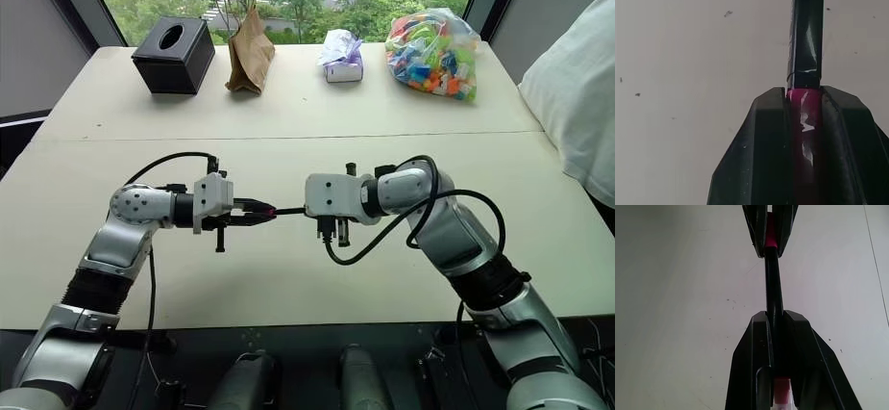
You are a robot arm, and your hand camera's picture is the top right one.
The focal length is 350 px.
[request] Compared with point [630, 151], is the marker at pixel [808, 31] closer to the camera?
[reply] yes
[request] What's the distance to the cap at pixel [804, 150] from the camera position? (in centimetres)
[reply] 8.6cm
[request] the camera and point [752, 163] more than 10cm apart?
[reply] no
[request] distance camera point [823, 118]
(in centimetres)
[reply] 8.8cm
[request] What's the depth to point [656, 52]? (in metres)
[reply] 0.216m
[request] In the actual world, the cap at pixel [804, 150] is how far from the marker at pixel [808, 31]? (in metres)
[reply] 0.034m
